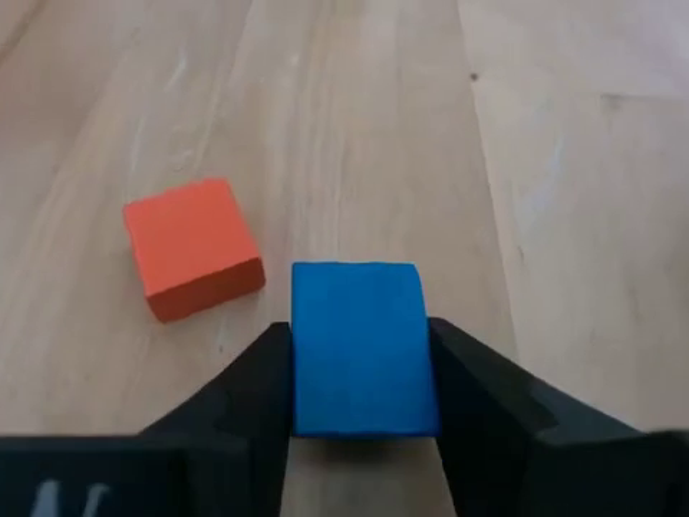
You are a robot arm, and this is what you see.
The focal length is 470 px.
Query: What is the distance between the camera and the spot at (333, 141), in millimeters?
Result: Around 160 millimeters.
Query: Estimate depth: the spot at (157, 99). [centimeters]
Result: Around 16.7 centimeters.
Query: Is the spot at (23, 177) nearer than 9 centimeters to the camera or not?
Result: No.
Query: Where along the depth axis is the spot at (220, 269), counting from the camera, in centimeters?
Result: Around 11.2 centimeters.
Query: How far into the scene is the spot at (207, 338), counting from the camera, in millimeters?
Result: Around 117 millimeters.
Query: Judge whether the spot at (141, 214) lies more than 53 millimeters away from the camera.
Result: Yes.
